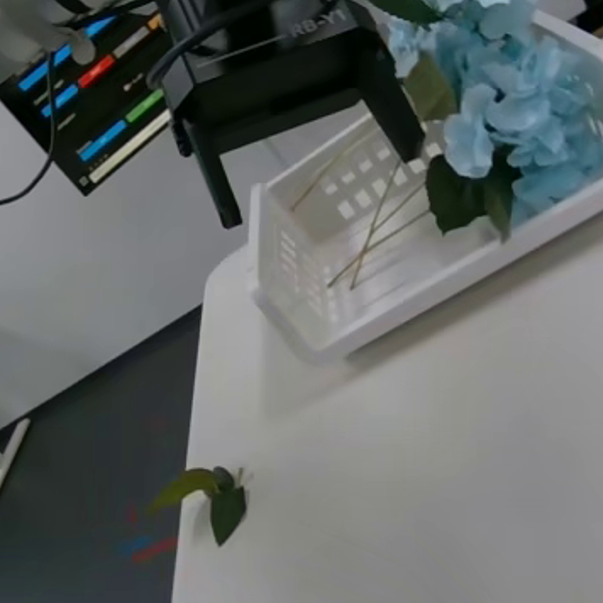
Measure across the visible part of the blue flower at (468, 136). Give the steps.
Real span: about 7.1 cm
Edge pixels: (467, 177), (470, 89)
Span in the image = sqrt((470 - 467)^2 + (177 - 89)^2) = 88 px
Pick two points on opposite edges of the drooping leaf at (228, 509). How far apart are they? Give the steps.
Real span: about 4.0 cm
Edge pixels: (228, 492), (228, 537)
Span in the image = 537 - 492 = 45 px
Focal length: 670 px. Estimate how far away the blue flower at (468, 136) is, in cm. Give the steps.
Depth = focal length * real span / span in the image = 670 * 7.1 / 88 = 54.1 cm
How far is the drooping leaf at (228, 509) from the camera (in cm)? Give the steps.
Depth = focal length * real span / span in the image = 670 * 4.0 / 45 = 59.6 cm
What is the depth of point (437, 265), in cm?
65.8
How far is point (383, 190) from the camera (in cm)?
80.7
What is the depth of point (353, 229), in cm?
82.1
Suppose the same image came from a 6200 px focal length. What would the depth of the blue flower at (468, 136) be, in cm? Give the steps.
Depth = focal length * real span / span in the image = 6200 * 7.1 / 88 = 500.2 cm
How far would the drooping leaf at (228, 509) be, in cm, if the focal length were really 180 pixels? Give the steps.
Depth = focal length * real span / span in the image = 180 * 4.0 / 45 = 16.0 cm
